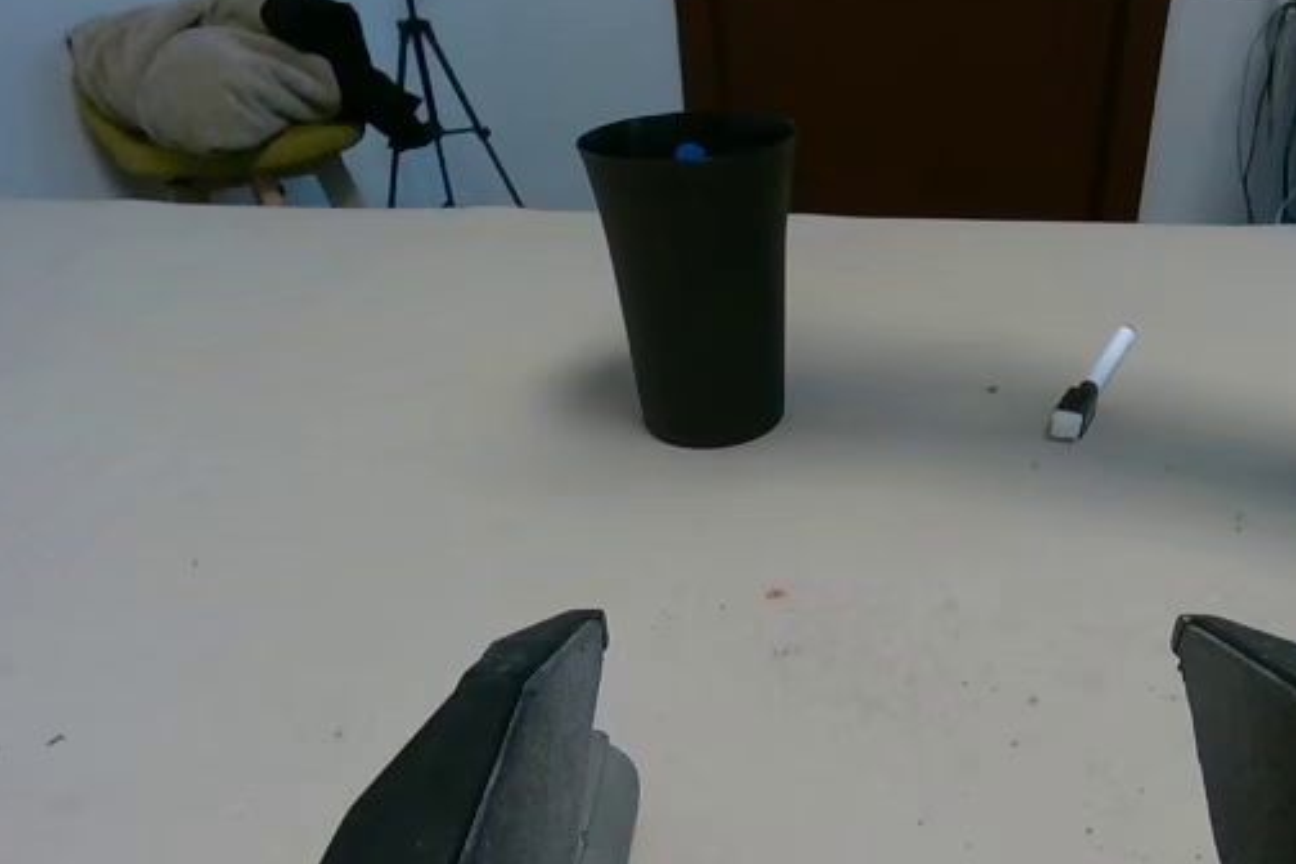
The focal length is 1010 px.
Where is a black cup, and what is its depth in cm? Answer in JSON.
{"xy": [690, 281], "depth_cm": 35.3}
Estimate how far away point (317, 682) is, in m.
0.293
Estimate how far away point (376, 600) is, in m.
0.325
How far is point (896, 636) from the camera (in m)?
0.296
